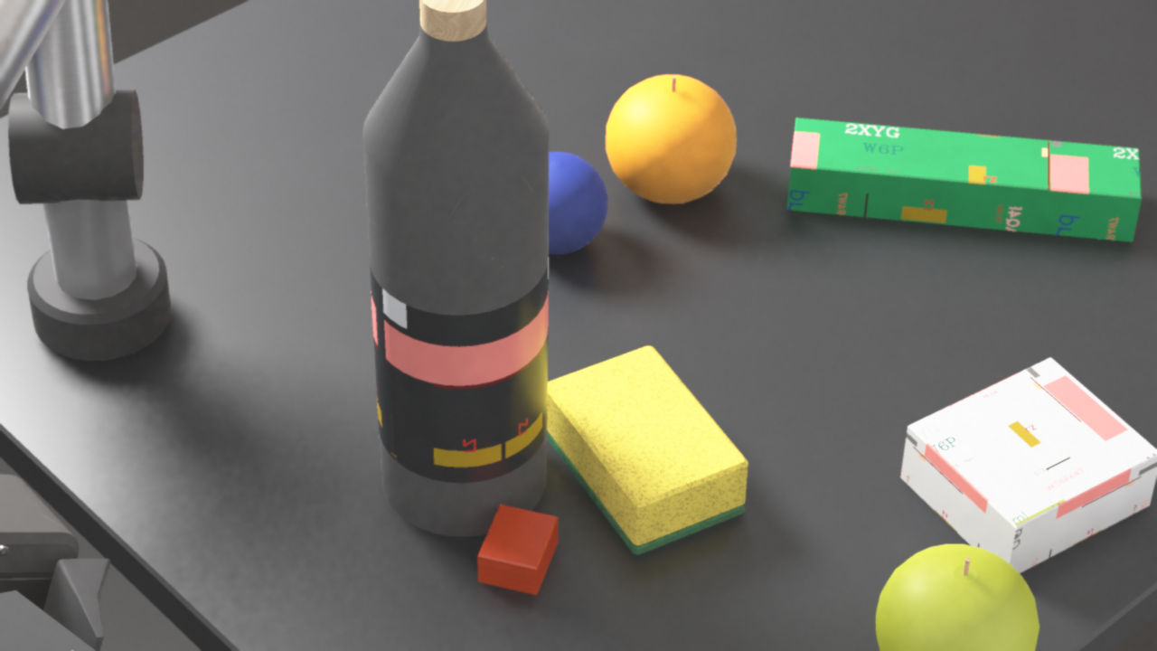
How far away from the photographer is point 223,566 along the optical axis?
1.31m

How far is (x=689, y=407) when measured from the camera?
134.9 cm

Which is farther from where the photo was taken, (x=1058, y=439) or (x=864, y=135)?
(x=864, y=135)

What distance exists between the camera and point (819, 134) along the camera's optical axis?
1530mm

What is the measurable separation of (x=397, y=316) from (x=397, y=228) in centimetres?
5.8

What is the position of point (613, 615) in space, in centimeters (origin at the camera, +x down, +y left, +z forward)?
(14.6, -1.8, 129.2)

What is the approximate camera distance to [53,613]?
1.12 m

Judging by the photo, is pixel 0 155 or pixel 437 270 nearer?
pixel 437 270

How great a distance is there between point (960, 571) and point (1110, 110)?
48.8 centimetres

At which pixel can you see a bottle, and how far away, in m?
(458,277), 1.210 m

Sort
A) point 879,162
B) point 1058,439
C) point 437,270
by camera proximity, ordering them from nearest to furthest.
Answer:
point 437,270
point 1058,439
point 879,162

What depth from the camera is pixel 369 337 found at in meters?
1.44

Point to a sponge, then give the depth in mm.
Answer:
[645,449], 1325 mm

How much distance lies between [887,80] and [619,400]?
1.250 feet

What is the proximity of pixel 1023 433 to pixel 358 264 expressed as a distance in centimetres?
40.3

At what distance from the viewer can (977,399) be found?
1355 mm

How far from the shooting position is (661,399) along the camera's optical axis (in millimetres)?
1354

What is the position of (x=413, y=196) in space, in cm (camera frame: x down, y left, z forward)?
(-6.0, 7.6, 118.2)

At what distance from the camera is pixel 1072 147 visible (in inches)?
59.98
